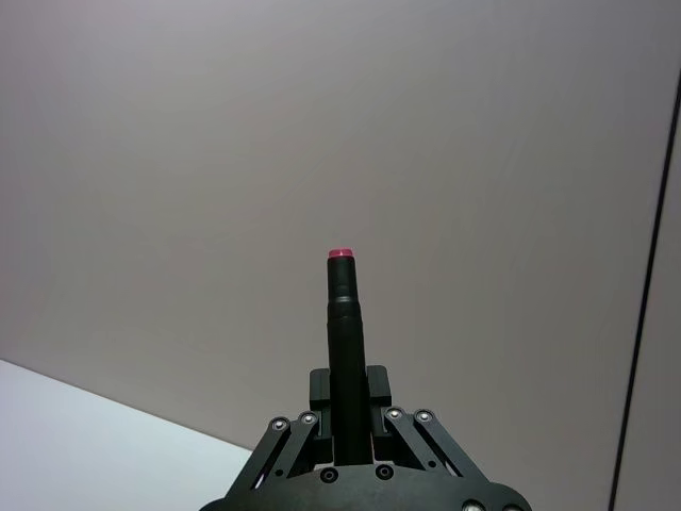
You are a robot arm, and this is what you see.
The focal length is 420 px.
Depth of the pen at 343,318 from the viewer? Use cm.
16.4cm from the camera.
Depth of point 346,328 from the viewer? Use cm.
16.3cm from the camera.
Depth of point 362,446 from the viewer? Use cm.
14.3cm from the camera.
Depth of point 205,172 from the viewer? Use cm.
52.1cm from the camera.
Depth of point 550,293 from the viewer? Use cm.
36.8cm from the camera.
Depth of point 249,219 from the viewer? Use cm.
50.1cm from the camera.
